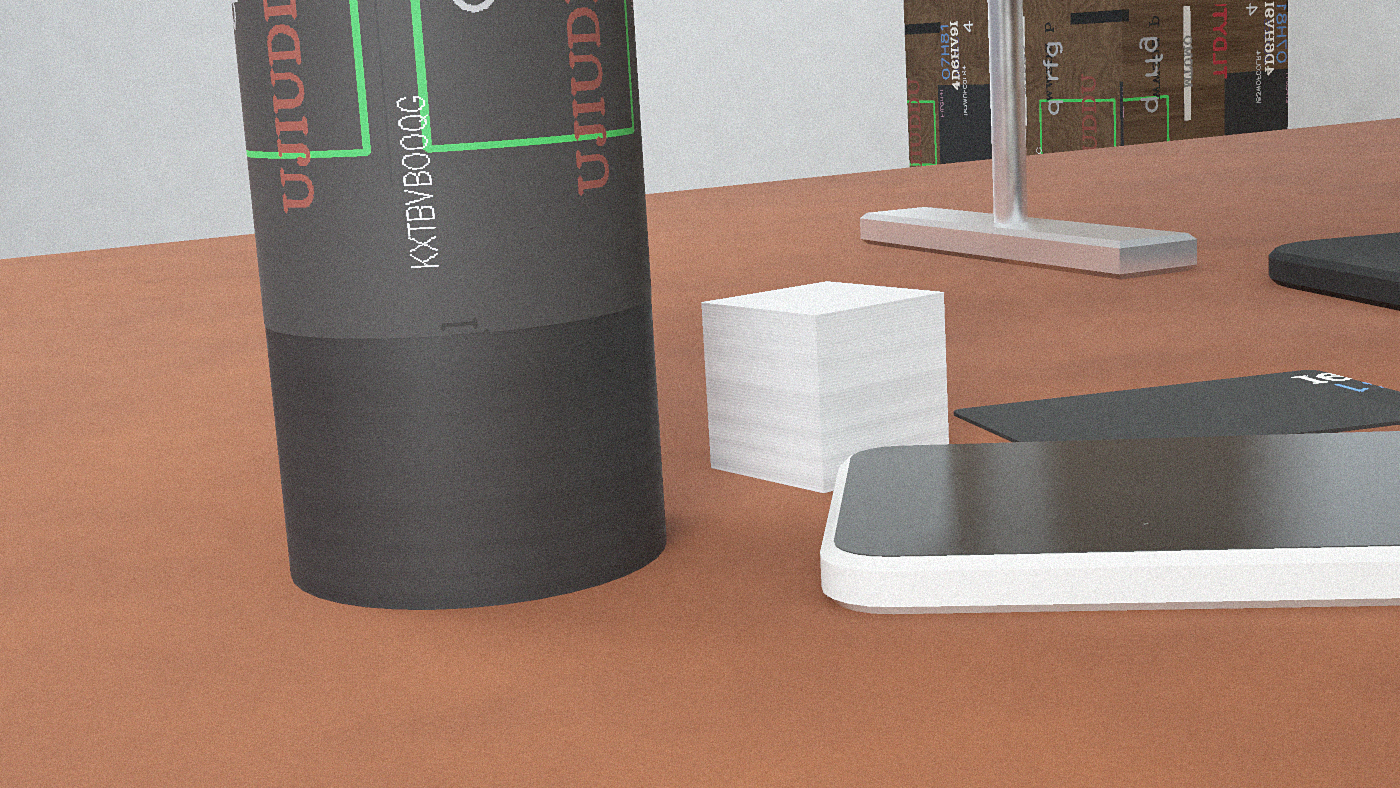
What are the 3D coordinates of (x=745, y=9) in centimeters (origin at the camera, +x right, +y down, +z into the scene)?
(7.1, -59.7, 284.4)

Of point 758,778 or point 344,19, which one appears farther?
point 344,19

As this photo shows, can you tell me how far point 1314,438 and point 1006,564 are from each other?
0.279ft

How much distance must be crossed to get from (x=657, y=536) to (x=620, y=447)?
0.064 ft

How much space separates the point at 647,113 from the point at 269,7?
8.821 ft

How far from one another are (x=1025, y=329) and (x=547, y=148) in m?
0.250

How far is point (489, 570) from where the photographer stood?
26.5 cm

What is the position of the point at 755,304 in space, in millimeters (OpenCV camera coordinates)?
(10, -16, 332)

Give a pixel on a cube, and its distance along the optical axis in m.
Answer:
(822, 378), 0.318 m

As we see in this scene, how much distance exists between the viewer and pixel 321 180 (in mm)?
258

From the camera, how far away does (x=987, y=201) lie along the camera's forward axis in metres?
0.855

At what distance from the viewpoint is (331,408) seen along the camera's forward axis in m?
0.265

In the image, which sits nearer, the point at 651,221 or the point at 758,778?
the point at 758,778

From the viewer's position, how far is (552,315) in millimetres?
263

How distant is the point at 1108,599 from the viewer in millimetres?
246

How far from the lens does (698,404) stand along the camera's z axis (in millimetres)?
408

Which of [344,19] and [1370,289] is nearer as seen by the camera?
[344,19]

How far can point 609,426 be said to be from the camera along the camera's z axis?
27.2 centimetres
